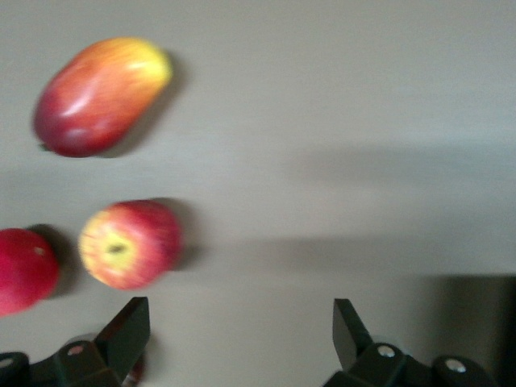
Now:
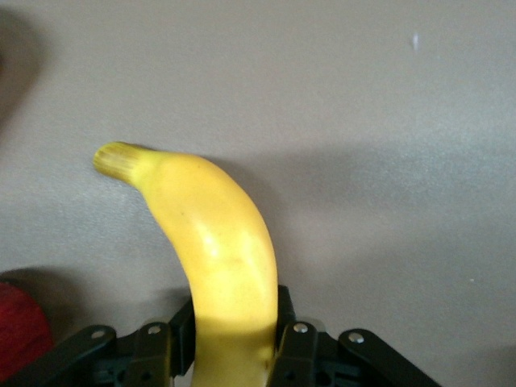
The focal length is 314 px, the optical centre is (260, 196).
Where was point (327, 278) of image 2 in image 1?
[329, 222]
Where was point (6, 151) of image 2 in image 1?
[158, 131]
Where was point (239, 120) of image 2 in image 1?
[289, 126]
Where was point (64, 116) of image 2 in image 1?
[191, 114]
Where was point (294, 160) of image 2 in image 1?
[318, 152]
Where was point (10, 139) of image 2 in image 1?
[161, 124]
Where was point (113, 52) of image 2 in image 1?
[221, 79]
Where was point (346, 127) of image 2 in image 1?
[351, 136]
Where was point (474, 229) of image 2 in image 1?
[420, 204]
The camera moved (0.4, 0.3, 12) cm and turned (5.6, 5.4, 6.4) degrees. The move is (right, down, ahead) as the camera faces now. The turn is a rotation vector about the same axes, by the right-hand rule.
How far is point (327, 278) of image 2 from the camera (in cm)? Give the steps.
Same point in image 1: (329, 222)
Lens distortion: small
Without the rotation = (329, 222) rotated by (-5.6, -5.4, -6.4) degrees = (303, 246)
Disparity in y = 246 - 278 = -32 px
Pixels from centre = 246 - 196 = 50 px
Depth = (focal length · move down - pixels from centre · move ahead) / disparity = (314 · 0.3 - 50 · 12) / (-32) = (94.2 - 600) / (-32) = -505.8 / (-32) = 15.8 cm
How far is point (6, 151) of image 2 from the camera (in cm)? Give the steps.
Same point in image 1: (158, 131)
Lens distortion: small
Without the rotation = (158, 131) rotated by (-5.6, -5.4, -6.4) degrees = (121, 174)
Disparity in x = 121 - 6 = 115 px
Pixels from centre = 121 - 260 = -139 px
Depth = (focal length · move right - pixels from centre · move ahead) / disparity = (314 · 0.4 - (-139) · 12) / 115 = (125.6 - (-1668)) / 115 = 1793.6 / 115 = 15.6 cm
